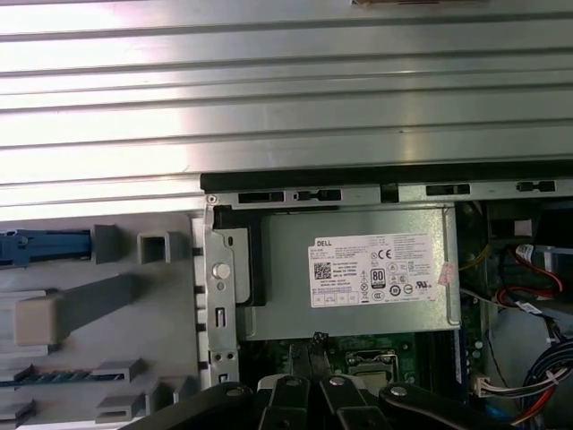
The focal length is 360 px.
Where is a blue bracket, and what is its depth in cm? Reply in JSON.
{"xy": [22, 246], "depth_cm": 24.2}
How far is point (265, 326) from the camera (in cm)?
21.5
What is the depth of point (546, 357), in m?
0.312
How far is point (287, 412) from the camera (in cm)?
9.3
